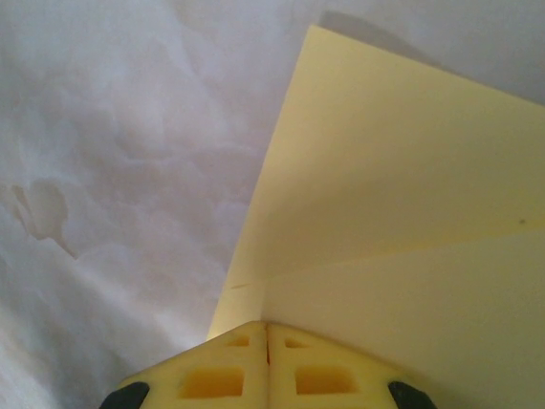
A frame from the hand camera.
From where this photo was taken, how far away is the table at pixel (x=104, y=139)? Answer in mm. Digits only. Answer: 111
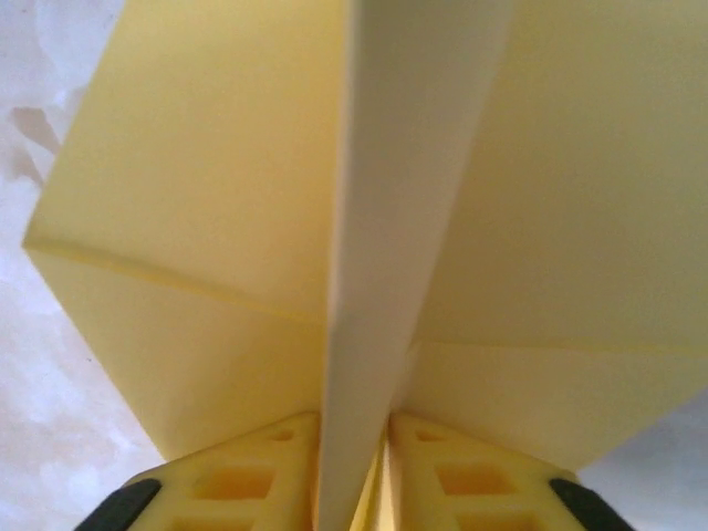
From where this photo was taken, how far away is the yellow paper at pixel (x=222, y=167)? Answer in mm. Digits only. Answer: 87
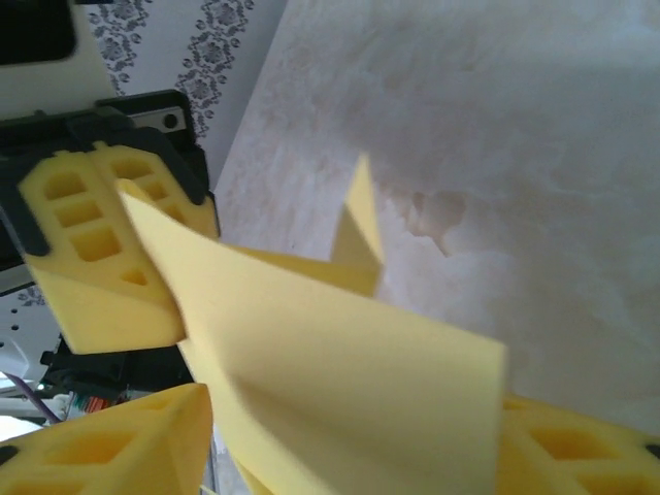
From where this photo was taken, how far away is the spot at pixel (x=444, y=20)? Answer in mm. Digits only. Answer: 229
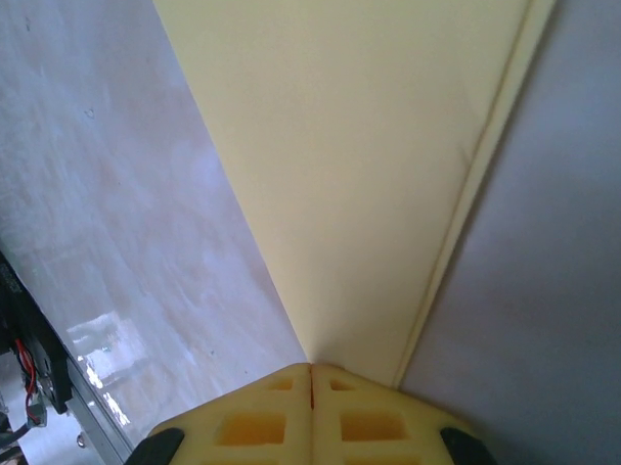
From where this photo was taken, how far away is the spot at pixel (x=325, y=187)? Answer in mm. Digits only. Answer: 77
